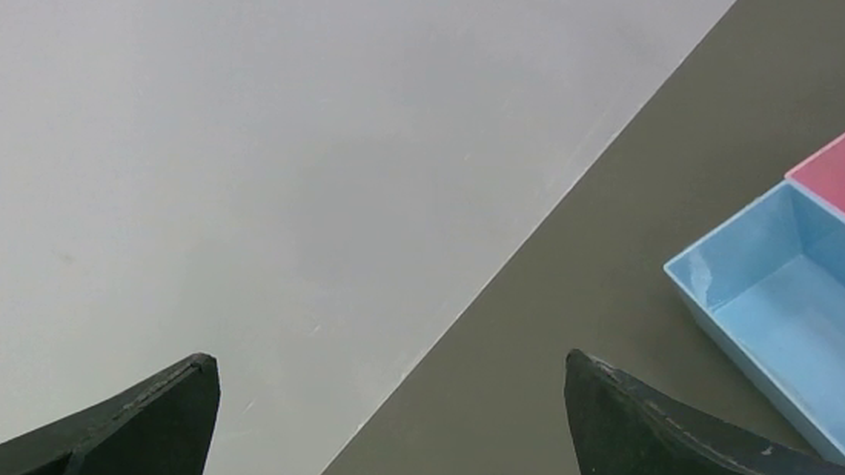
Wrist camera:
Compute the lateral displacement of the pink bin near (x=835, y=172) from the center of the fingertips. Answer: Right by 23 cm
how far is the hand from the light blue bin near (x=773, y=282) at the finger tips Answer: 30 cm
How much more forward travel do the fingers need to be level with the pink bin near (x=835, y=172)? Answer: 17 cm
